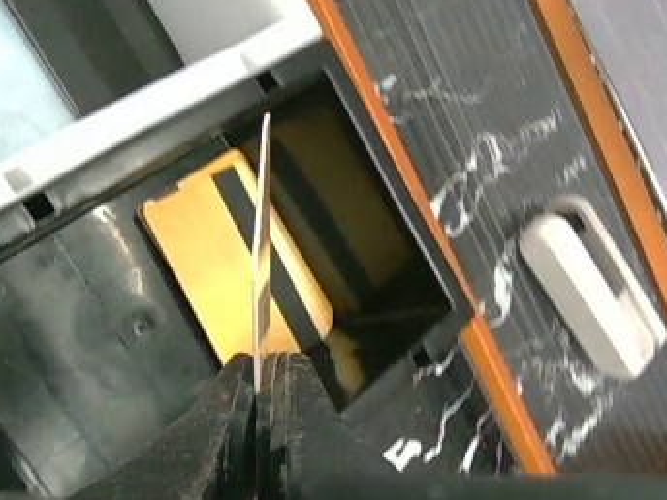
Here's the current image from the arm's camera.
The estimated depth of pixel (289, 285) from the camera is 33.2 cm.
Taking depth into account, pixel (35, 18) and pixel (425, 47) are 20.9 cm apart.
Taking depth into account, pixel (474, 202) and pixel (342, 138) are 15.0 cm apart.
